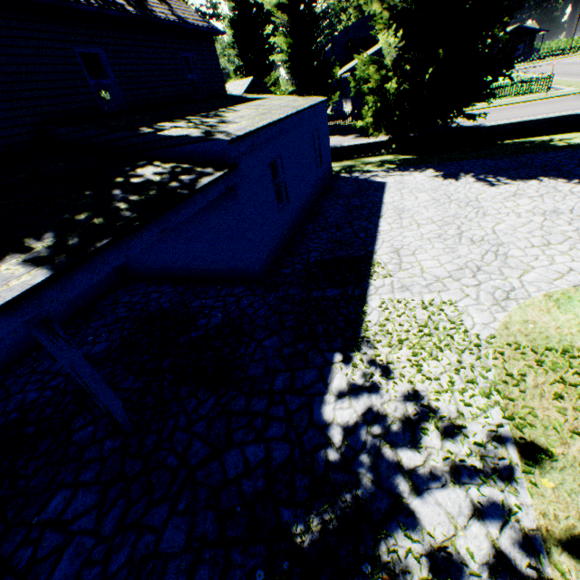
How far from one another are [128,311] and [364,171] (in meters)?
12.7

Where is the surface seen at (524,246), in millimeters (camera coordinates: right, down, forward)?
(5648, -1038, 6992)

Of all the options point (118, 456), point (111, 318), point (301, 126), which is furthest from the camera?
point (301, 126)

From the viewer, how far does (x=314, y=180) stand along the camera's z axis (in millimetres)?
12445

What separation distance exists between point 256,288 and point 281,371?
9.57 feet

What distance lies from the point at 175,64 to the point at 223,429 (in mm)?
13470

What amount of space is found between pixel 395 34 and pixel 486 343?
1473 centimetres

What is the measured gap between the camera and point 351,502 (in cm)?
342

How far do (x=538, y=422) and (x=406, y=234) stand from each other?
5.89m

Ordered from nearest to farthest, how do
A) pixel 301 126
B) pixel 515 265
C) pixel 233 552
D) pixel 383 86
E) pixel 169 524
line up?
pixel 233 552
pixel 169 524
pixel 515 265
pixel 301 126
pixel 383 86

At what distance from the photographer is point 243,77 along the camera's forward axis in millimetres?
49375

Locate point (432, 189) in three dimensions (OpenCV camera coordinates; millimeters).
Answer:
(5472, -3839, 11117)

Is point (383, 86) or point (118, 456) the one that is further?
point (383, 86)

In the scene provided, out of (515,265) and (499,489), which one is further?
(515,265)

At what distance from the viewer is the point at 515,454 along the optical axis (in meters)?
3.52

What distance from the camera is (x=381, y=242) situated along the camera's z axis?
8.45 meters

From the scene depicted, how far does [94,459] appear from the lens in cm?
446

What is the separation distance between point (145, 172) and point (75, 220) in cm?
224

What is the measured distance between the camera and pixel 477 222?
331 inches

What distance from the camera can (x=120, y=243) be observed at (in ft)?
12.5

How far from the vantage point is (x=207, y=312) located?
23.2 feet

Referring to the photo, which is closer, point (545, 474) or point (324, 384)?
point (545, 474)

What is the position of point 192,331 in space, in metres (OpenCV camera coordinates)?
(-2.23, 0.94, 6.63)
